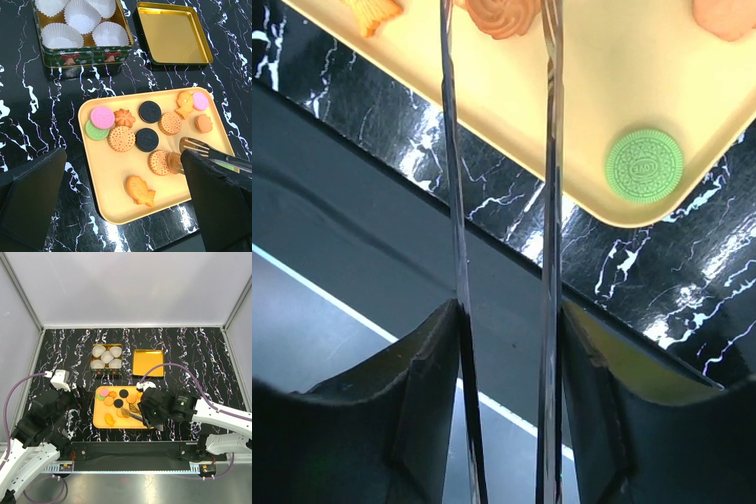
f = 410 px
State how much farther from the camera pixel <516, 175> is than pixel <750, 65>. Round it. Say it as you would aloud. Six centimetres.
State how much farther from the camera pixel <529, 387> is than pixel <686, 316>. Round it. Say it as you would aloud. Five centimetres.
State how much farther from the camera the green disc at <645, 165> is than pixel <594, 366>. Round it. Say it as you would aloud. Sixteen centimetres.
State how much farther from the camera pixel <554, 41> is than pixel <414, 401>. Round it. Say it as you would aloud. Fifteen centimetres.
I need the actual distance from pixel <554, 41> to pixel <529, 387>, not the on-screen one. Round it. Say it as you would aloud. Twenty-five centimetres.
